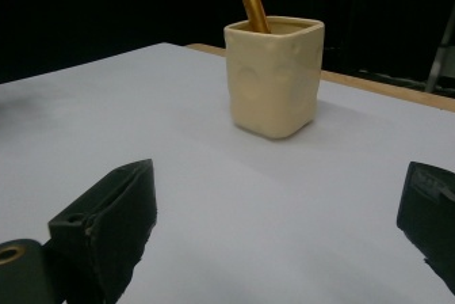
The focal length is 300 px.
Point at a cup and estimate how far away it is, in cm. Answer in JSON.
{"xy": [272, 60], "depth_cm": 26.8}
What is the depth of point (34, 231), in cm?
23.0
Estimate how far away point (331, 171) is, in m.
0.279
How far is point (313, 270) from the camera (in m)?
0.194
